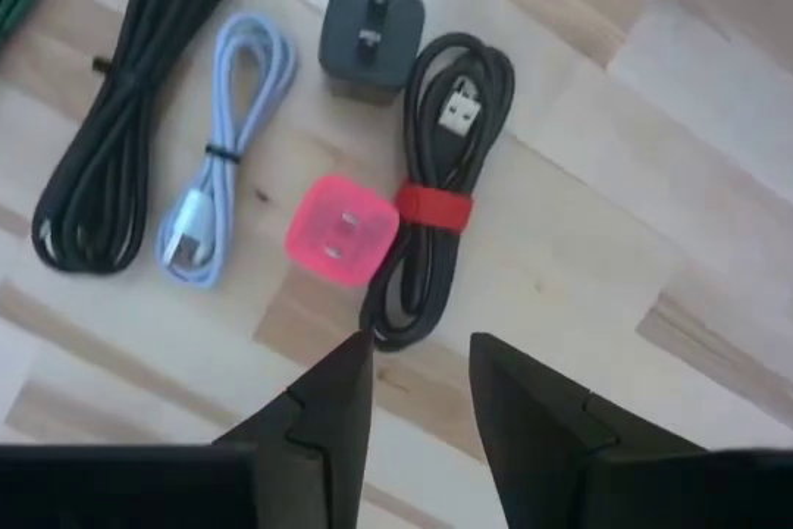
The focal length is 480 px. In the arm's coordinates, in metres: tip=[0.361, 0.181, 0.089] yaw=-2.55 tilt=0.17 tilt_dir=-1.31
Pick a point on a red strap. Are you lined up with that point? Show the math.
Red strap: at (436, 207)
Where the gripper would land: (394, 273)
Gap right in the image ≈ 0.015 m
Gap up in the image ≈ 0.026 m
Image right, in the arm's axes = (cos(yaw), sin(yaw)) = (cos(-2.55), sin(-2.55)) = (-0.830, -0.558)
Image up, in the arm's axes = (-sin(yaw), cos(yaw)) = (0.558, -0.830)
Move = gap right × image right + gap up × image up = 0.015 × (-0.830, -0.558) + 0.026 × (0.558, -0.830) = (0.002, -0.030) m
New position = tip + move = (0.361, 0.181) + (0.002, -0.030) = (0.363, 0.151) m
Distance to move = √(0.002² + (-0.030)²) = 0.030 m
Lined up (within 0.02 m)? 0.030 ≥ 0.02, so no
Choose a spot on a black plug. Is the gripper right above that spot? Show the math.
Black plug: at (370, 34)
Where the gripper would land: (394, 273)
Gap right in the image ≈ -0.011 m
Gap up in the image ≈ 0.083 m
Image right, in the arm's axes = (cos(yaw), sin(yaw)) = (cos(-2.55), sin(-2.55)) = (-0.830, -0.558)
Image up, in the arm's axes = (-sin(yaw), cos(yaw)) = (0.558, -0.830)
Move = gap right × image right + gap up × image up = -0.011 × (-0.830, -0.558) + 0.083 × (0.558, -0.830) = (0.055, -0.063) m
New position = tip + move = (0.361, 0.181) + (0.055, -0.063) = (0.416, 0.118) m
Distance to move = √(0.055² + (-0.063)²) = 0.084 m
Lined up (within 0.02 m)? 0.084 ≥ 0.02, so no
